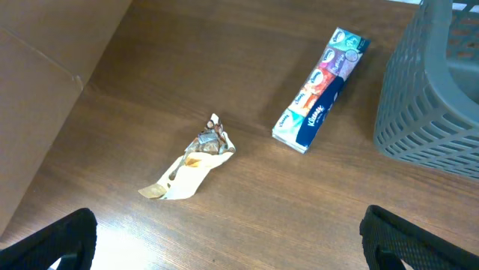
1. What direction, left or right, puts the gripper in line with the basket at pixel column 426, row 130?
right
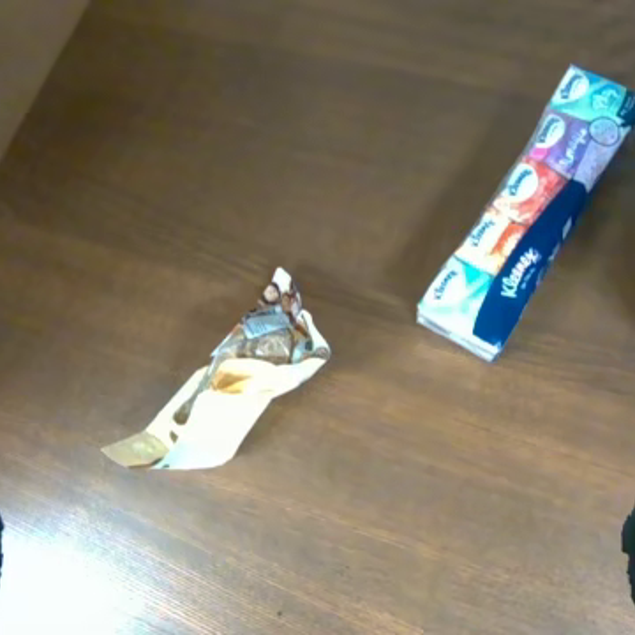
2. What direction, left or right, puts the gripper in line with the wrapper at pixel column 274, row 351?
left
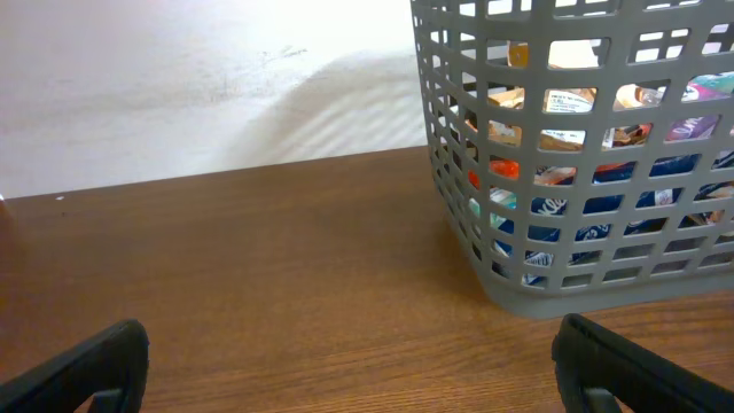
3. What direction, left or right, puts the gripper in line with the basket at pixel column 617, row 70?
right
